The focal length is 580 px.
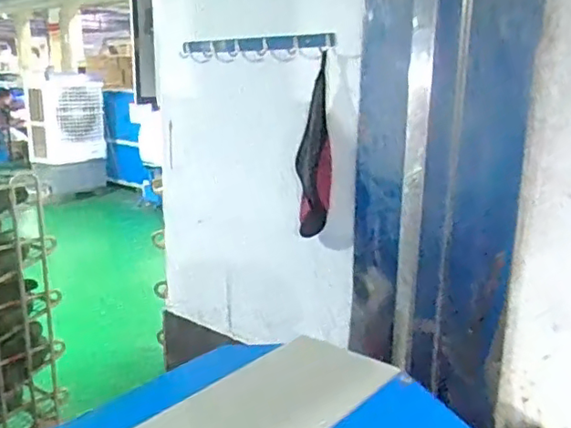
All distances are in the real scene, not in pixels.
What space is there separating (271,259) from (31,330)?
133.2 cm

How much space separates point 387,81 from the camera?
1.06m

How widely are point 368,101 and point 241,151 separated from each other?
37.9 cm

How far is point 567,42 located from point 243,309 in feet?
3.01

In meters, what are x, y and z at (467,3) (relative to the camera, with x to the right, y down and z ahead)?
(0.300, -0.348, 0.953)

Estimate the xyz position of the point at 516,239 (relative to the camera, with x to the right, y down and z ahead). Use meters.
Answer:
(0.377, 0.041, 0.944)

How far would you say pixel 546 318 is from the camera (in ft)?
3.04

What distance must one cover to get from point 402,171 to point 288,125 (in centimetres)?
29.0

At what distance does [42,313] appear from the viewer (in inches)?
88.77

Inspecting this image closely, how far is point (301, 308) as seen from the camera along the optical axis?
4.280 feet

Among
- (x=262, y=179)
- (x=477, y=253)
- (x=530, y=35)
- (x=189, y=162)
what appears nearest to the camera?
(x=530, y=35)

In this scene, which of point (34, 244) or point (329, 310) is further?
point (34, 244)

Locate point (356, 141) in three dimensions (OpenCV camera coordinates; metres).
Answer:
(0.138, -0.141, 1.127)

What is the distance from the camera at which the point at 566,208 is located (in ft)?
2.94

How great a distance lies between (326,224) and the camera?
47.82 inches

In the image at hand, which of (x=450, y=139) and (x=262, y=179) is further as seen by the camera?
(x=262, y=179)

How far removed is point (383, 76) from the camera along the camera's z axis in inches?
42.08

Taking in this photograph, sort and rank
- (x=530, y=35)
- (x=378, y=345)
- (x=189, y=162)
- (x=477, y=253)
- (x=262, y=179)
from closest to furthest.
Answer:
(x=530, y=35), (x=477, y=253), (x=378, y=345), (x=262, y=179), (x=189, y=162)

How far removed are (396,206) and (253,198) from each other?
0.40 metres

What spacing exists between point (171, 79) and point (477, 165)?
0.82 m

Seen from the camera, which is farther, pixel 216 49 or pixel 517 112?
pixel 216 49

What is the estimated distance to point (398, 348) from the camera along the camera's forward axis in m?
1.14

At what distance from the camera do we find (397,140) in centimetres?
106.1
